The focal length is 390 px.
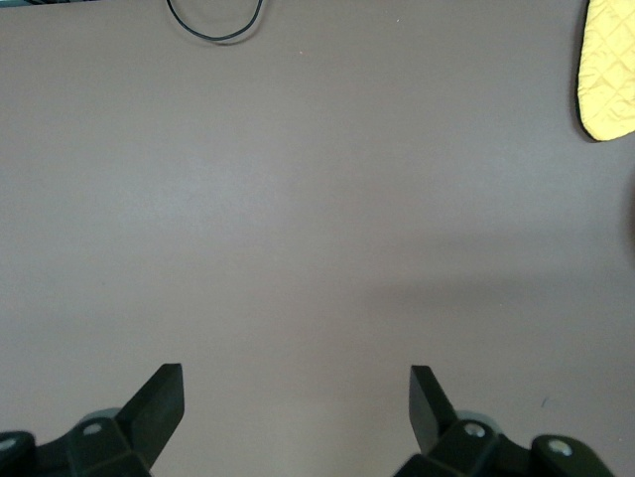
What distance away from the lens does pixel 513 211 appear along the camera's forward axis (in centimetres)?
60.6

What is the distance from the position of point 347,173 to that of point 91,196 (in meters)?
0.416

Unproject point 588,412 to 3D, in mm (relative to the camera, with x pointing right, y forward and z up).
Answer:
(441, 627, -279)

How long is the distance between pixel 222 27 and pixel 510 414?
777mm

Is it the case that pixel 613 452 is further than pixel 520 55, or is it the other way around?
pixel 613 452

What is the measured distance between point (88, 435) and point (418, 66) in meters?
0.627

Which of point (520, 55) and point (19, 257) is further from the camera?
point (19, 257)

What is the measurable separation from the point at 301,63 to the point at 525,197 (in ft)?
1.346

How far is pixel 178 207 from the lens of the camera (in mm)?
618

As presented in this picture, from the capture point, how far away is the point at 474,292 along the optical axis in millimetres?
616

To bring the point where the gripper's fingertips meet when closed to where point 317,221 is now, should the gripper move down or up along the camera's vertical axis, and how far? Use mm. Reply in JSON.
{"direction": "up", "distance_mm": 97}

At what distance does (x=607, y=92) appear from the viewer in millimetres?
576

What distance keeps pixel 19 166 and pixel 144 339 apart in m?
0.346

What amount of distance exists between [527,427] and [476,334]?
18.2 cm

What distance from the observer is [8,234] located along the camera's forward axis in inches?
24.73

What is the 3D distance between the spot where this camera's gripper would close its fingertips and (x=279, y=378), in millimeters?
500

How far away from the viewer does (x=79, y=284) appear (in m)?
0.631

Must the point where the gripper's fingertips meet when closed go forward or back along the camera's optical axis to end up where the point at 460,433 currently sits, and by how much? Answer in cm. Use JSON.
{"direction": "back", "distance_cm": 6.0}

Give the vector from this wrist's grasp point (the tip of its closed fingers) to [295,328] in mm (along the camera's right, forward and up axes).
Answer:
(-31, 463, -77)

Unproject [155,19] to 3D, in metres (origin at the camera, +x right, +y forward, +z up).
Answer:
(-0.260, 0.598, 0.350)

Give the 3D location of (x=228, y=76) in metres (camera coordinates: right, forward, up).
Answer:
(-0.144, 0.601, 0.262)

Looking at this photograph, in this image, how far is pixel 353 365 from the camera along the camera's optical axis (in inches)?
24.79

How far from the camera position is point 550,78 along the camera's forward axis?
590mm

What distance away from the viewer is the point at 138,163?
614 millimetres
